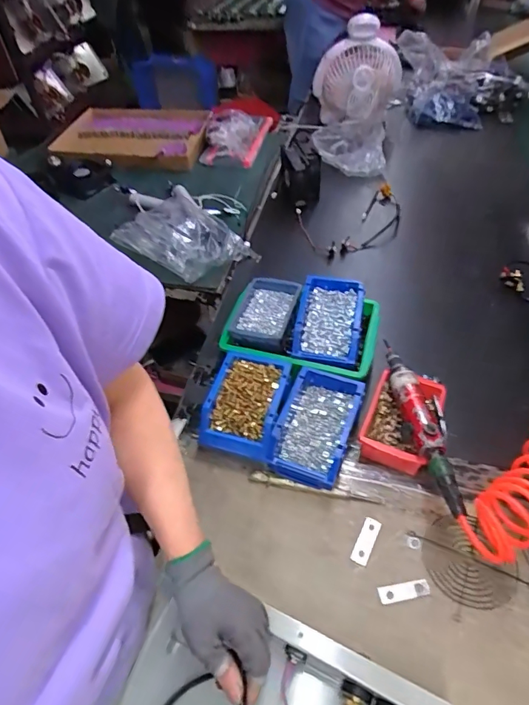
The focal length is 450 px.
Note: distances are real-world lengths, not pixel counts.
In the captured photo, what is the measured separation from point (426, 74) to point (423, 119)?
28.7 centimetres

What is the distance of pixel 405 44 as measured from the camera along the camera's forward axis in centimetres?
158.4

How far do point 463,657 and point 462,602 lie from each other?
0.057 m

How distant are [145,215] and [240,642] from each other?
0.951m

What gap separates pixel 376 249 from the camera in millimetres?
1015

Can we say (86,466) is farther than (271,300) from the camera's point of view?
No

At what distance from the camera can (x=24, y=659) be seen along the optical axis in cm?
25.3

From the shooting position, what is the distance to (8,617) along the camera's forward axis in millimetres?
241

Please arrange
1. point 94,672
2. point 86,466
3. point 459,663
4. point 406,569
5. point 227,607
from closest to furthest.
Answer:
point 86,466 < point 94,672 < point 227,607 < point 459,663 < point 406,569

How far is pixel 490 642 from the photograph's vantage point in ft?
1.699

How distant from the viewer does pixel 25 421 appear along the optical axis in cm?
25.5

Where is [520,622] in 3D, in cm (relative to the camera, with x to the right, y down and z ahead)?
(30.0, 31.7, 52.8)

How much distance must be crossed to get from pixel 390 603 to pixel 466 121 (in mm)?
1398

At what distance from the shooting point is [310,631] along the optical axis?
0.461 meters

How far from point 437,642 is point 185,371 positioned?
0.878 m

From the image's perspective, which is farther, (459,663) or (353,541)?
(353,541)

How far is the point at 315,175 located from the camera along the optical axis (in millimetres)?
1082

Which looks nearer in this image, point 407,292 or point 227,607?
point 227,607

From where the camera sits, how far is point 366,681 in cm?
43.1

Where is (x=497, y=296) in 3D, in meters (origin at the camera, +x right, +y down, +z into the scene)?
(0.457, -0.110, 0.883)

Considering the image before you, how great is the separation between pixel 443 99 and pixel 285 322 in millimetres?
1072

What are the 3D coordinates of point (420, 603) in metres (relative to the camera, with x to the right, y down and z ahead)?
(0.189, 0.304, 0.545)

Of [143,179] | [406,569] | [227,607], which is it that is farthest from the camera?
[143,179]
